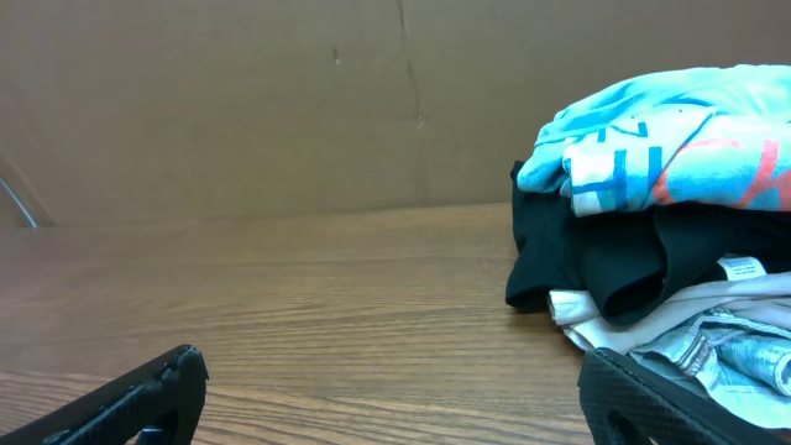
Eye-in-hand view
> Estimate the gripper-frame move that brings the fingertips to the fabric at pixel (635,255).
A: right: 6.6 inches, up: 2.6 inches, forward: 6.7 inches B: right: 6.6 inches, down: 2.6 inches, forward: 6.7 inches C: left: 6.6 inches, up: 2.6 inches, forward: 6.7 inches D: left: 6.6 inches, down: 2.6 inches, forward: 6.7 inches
B
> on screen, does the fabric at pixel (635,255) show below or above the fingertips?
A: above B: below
A
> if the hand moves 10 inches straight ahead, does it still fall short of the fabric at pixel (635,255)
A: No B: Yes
A
